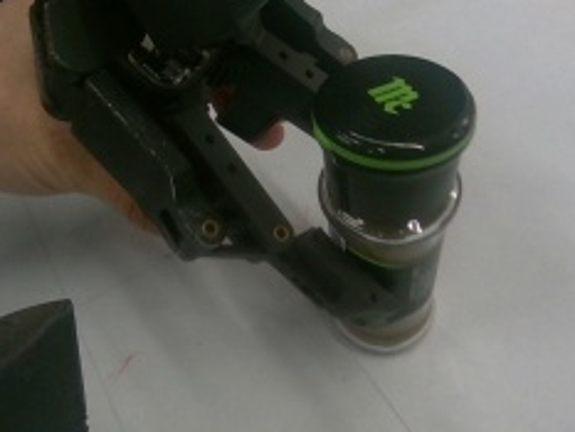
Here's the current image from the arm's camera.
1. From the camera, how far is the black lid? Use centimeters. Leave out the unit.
13.5
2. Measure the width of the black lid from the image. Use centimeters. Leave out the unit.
4.0
